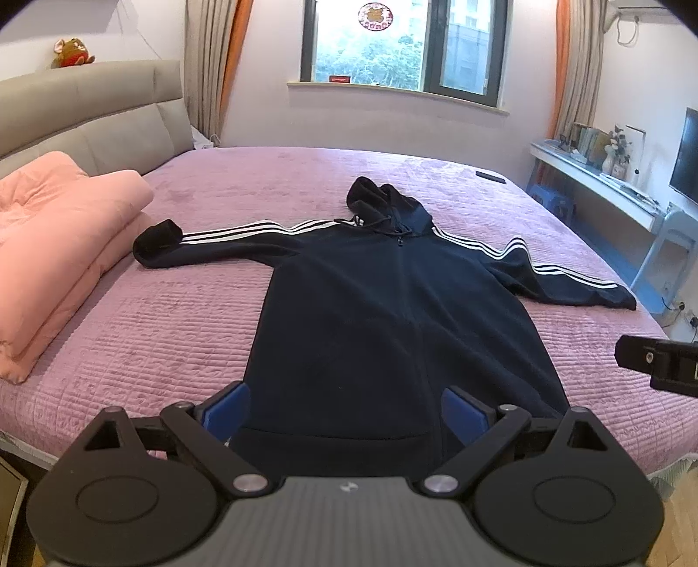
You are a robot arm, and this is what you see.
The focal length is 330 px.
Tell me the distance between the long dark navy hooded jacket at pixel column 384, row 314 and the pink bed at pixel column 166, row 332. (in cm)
The long dark navy hooded jacket at pixel column 384, row 314 and the pink bed at pixel column 166, row 332 sit about 36.2 centimetres from each other.
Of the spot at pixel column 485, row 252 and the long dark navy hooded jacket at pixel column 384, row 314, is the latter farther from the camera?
nope
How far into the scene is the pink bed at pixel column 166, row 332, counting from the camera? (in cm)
The estimated depth of the pink bed at pixel column 166, row 332 from the camera is 47.7 centimetres.
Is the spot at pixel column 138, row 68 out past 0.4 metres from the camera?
yep
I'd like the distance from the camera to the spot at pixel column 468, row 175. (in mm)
The camera sees the spot at pixel column 468, row 175 at a depth of 1455 millimetres.
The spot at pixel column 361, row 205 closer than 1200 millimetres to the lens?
yep
